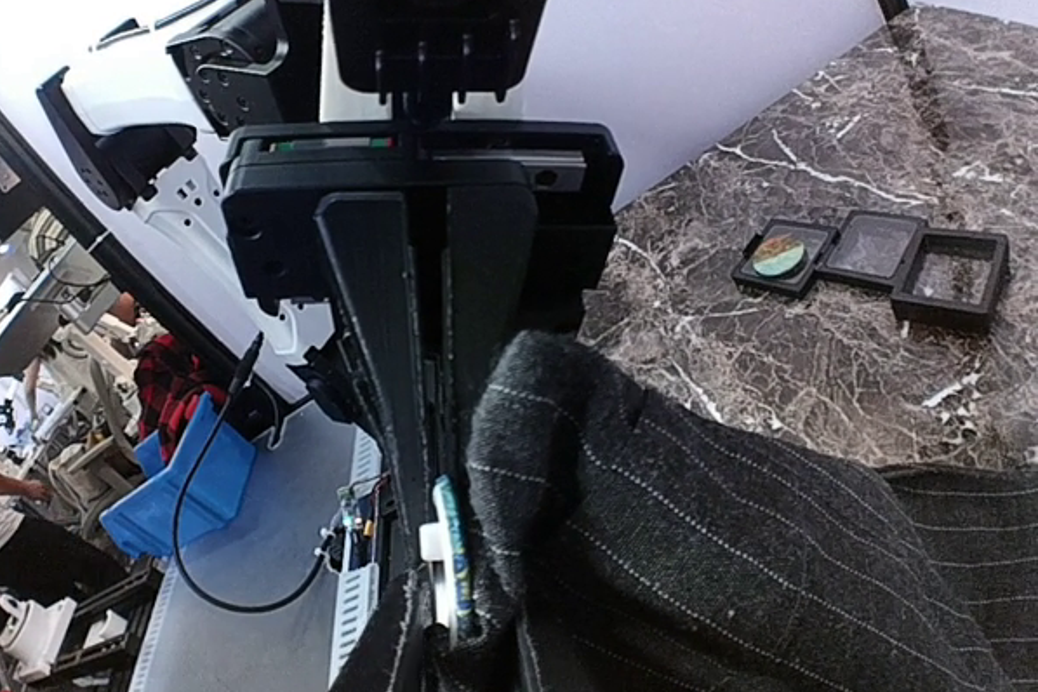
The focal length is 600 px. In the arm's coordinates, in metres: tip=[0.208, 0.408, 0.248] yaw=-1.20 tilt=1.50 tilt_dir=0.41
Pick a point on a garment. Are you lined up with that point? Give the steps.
Garment: at (668, 558)
Spot straight below the gripper: below the picture
Gap right in the picture ≈ 0.035 m
Gap up in the picture ≈ -0.008 m (measured parallel to the ground, though from here the point appears above the landing spot)
Picture right, in the arm's axes = (cos(yaw), sin(yaw)) = (cos(-1.20), sin(-1.20)) = (0.362, -0.932)
Picture up, in the arm's axes = (-sin(yaw), cos(yaw)) = (0.932, 0.362)
Move = gap right × picture right + gap up × picture up = 0.035 × (0.362, -0.932) + (-0.008) × (0.932, 0.362) = (0.005, -0.036) m
New position = tip + move = (0.208, 0.408) + (0.005, -0.036) = (0.213, 0.372) m
Distance to move = √(0.005² + (-0.036)²) = 0.036 m
Lined up (within 0.02 m)? 0.036 ≥ 0.02, so no
